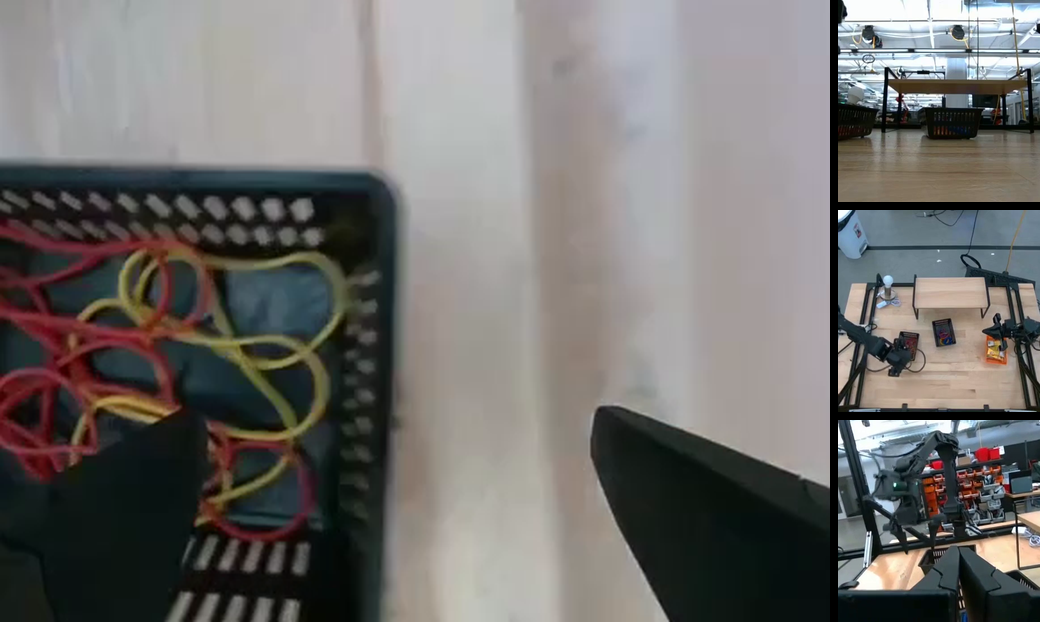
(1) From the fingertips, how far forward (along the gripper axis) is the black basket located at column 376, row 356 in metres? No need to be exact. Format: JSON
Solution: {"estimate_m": 0.03}
